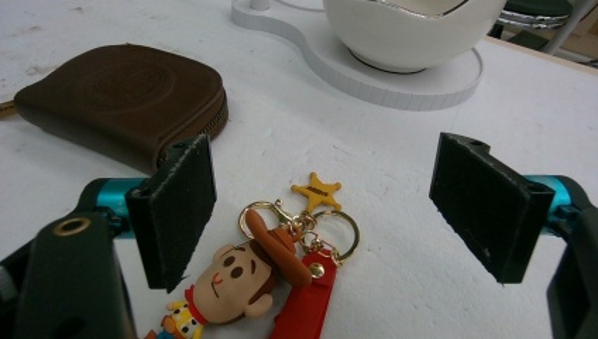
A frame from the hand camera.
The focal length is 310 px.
- So how far is the surface at x=243, y=72 from the surface at x=220, y=257?
- Around 0.174 metres.
- Depth of the surface at x=78, y=149 from the viewer?
- Around 0.184 metres.
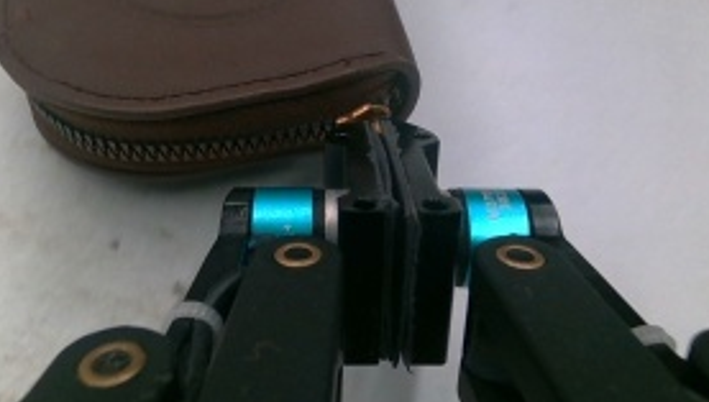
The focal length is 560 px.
- So how far is the surface at x=339, y=119 from the surface at x=90, y=329?
- Around 0.065 metres.
- Depth of the surface at x=362, y=201 from the viewer?
- Around 0.082 metres.
